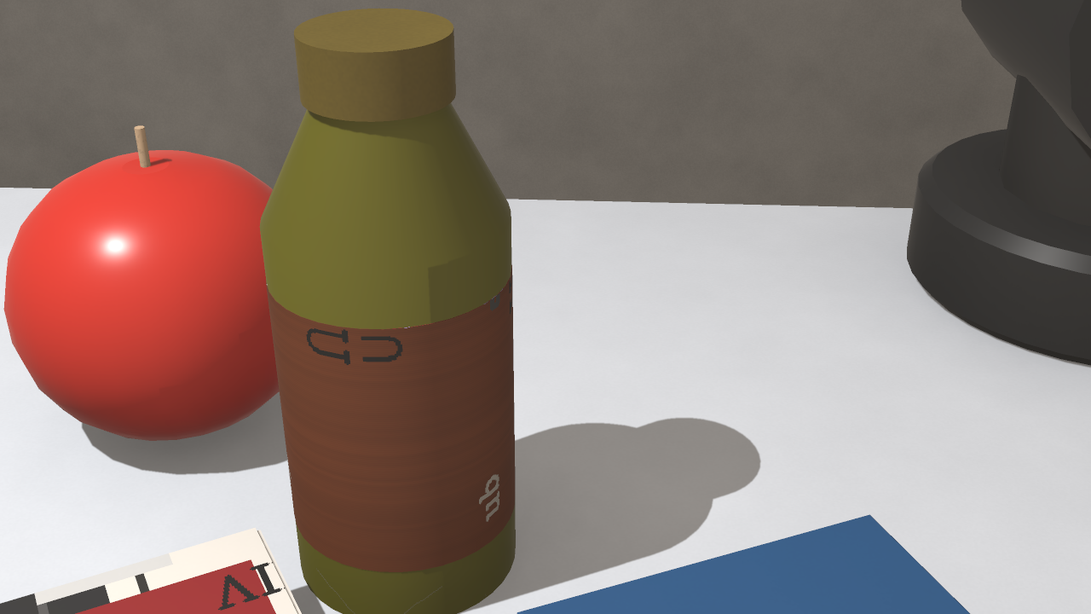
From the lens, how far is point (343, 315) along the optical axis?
23.2 centimetres

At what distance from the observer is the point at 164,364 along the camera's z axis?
0.292 metres

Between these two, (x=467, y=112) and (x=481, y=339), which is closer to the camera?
(x=481, y=339)

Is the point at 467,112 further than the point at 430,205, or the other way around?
the point at 467,112

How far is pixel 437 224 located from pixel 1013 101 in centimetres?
24.3

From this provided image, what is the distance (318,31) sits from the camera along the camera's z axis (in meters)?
0.229

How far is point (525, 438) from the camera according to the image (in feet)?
1.087

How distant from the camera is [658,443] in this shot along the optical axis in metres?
0.329

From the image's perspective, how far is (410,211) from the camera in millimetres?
227

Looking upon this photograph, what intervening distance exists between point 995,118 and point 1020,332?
0.772 feet

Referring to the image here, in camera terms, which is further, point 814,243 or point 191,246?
point 814,243

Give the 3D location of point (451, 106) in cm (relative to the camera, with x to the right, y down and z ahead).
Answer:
(-1.8, -3.9, 23.9)

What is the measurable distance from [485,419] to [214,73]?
384mm

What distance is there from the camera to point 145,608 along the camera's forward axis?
0.799 feet

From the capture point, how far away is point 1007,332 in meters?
0.372

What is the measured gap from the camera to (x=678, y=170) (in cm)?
59.3

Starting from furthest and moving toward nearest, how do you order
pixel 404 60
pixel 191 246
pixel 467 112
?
pixel 467 112 → pixel 191 246 → pixel 404 60

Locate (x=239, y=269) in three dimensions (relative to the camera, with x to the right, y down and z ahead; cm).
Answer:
(-7.5, -0.9, 29.8)

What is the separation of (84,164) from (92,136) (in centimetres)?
1.6

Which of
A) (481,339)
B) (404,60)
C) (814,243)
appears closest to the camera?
(404,60)

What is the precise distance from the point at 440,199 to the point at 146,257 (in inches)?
3.74

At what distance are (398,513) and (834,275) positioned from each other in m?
0.215

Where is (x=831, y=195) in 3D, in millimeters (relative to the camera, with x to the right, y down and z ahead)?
(140, -54, 595)
